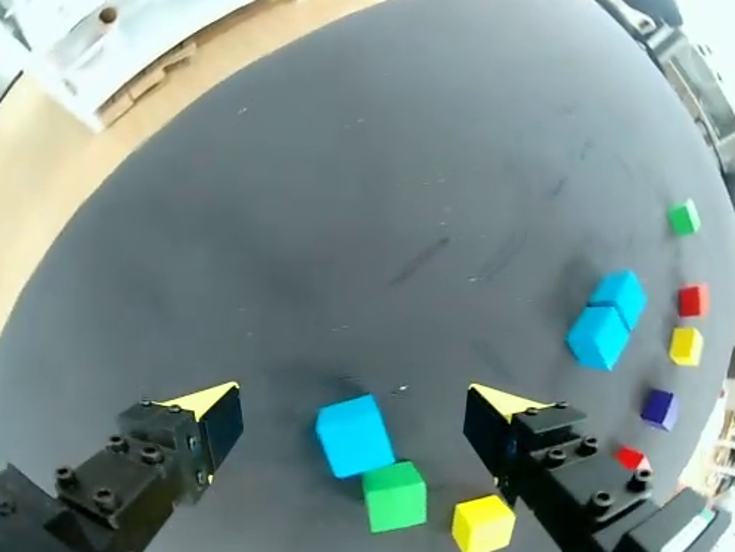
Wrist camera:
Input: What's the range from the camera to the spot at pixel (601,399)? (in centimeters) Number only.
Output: 17.9
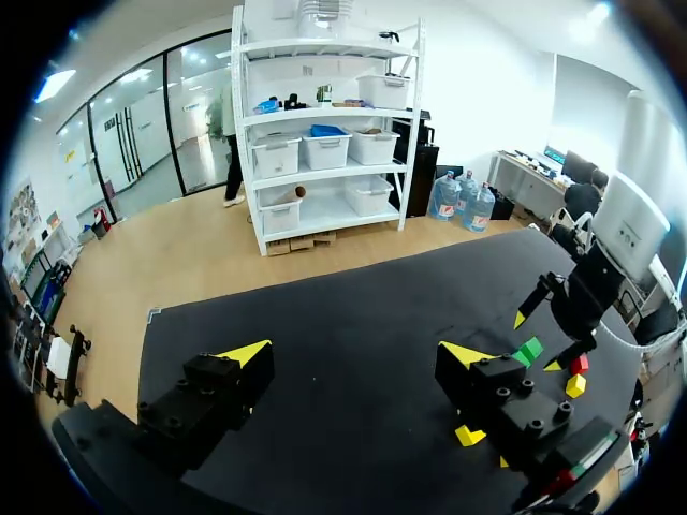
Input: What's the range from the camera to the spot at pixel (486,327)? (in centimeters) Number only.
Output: 34.2
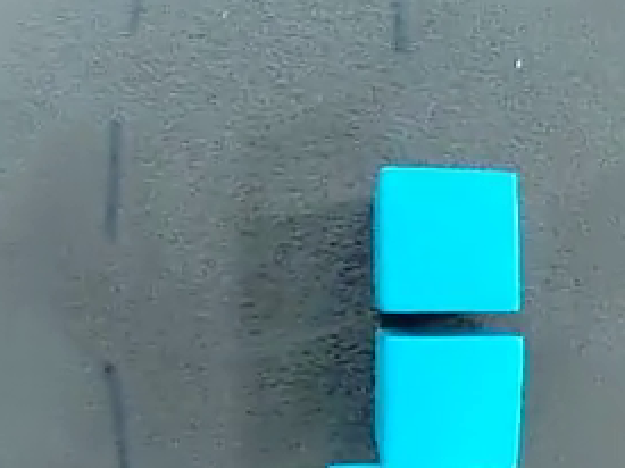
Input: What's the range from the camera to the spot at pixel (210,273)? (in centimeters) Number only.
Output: 12.7
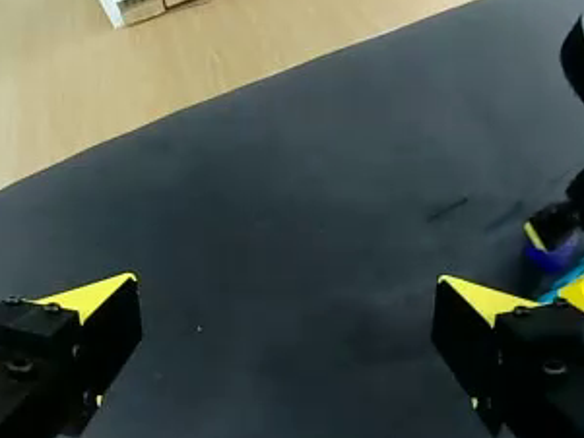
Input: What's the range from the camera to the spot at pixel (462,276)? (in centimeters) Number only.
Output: 30.5
